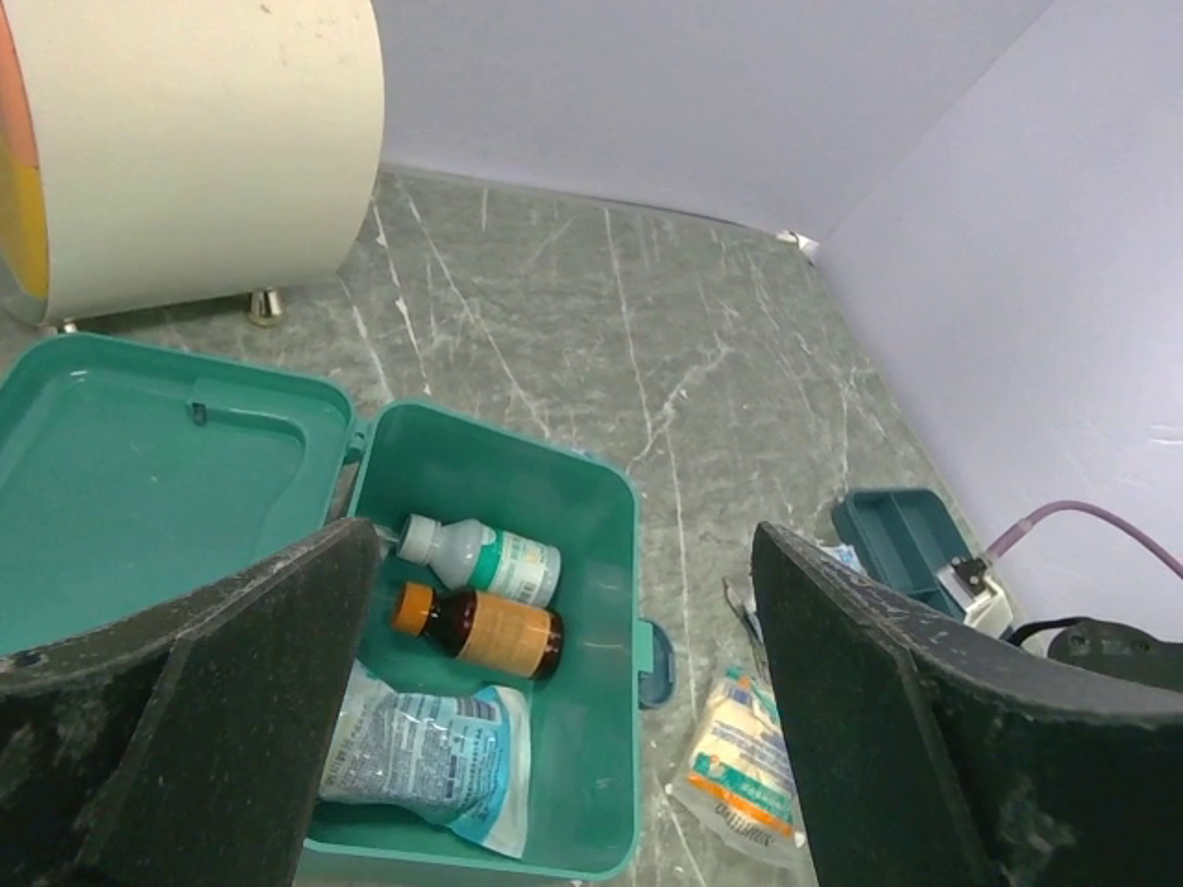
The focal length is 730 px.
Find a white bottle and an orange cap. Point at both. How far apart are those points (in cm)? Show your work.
White bottle: at (474, 555), depth ≈ 44.5 cm
Orange cap: at (413, 610), depth ≈ 41.5 cm
Offset in the image plane ≈ 4.1 cm
Depth offset = 44.5 − 41.5 = 3.0 cm
Distance = √(offset in the image plane² + depth offset²) = √(4.1² + 3.0²) = 5.1 cm
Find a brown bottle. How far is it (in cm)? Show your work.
Pixel: (494, 632)
Opposite edges: (397, 604), (560, 651)
Apparent span = √((560 − 397)² + (651 − 604)²) = 170 px
Physical span ≈ 10.1 cm
Distance from the camera = focal length × physical span ÷ apparent span = 730 × 10.1 ÷ 170 = 43.4 cm
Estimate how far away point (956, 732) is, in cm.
6.5
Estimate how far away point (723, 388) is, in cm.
73.4
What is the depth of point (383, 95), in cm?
38.4
